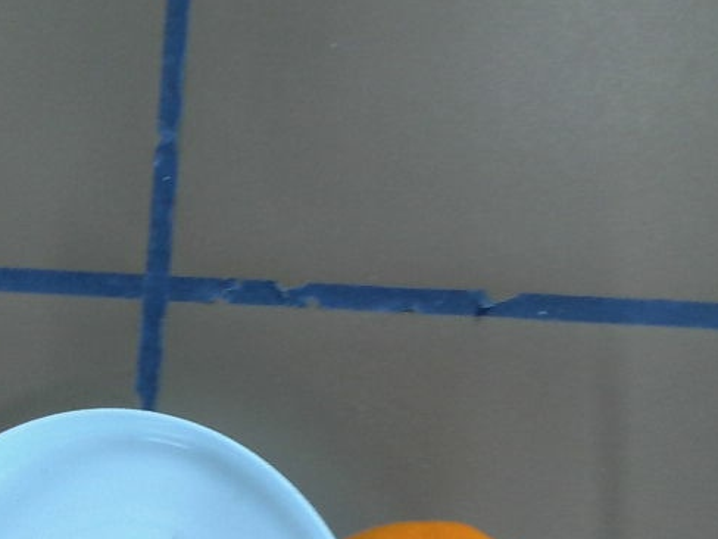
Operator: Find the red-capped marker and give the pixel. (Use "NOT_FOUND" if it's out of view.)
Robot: NOT_FOUND
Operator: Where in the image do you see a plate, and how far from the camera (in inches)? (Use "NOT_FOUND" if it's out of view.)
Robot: (111, 526), 9.9 in
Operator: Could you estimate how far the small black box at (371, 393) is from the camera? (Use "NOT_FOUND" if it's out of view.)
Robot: NOT_FOUND
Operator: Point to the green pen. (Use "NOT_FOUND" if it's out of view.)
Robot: NOT_FOUND
